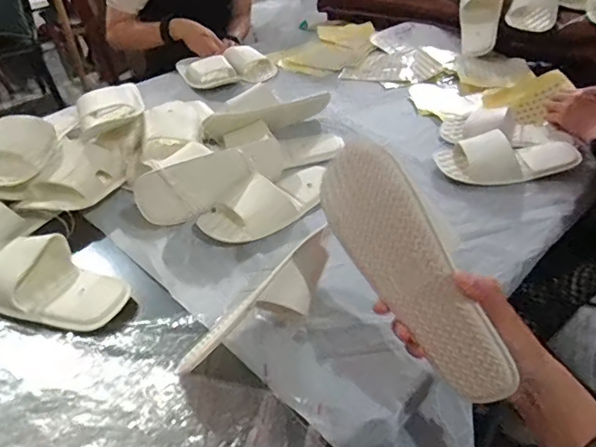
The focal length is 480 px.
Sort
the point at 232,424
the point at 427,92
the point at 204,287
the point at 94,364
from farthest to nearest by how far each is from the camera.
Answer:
the point at 427,92
the point at 204,287
the point at 94,364
the point at 232,424

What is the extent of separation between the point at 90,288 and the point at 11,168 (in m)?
0.257

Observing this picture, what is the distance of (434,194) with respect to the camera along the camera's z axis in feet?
2.400

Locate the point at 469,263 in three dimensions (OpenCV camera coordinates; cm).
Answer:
(22.0, 5.0, 61.4)

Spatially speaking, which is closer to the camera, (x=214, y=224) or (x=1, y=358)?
(x=1, y=358)

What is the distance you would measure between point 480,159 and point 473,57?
1.406ft

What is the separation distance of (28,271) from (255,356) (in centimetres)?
30.8

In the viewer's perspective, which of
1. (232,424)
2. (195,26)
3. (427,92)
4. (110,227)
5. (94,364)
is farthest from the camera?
(195,26)

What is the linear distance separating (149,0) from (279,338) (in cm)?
98.0

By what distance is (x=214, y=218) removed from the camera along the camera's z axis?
2.325 ft

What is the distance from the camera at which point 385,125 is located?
0.886 metres

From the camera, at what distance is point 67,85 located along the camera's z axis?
2374 millimetres

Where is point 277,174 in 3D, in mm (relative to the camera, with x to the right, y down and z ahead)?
(-33, -83, 807)

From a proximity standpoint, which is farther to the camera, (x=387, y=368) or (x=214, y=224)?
(x=214, y=224)

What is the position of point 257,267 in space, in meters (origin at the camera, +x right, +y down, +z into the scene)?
(-0.052, 0.057, 0.659)

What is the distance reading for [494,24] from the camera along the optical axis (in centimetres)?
100.5

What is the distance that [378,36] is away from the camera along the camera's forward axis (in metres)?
1.173

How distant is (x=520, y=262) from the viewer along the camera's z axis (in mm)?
631

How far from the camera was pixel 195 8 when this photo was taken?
4.077 feet

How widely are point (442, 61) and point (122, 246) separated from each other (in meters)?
0.784

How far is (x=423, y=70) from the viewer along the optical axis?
102.3 centimetres

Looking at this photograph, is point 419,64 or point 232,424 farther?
point 419,64

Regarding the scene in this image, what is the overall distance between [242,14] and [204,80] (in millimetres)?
380
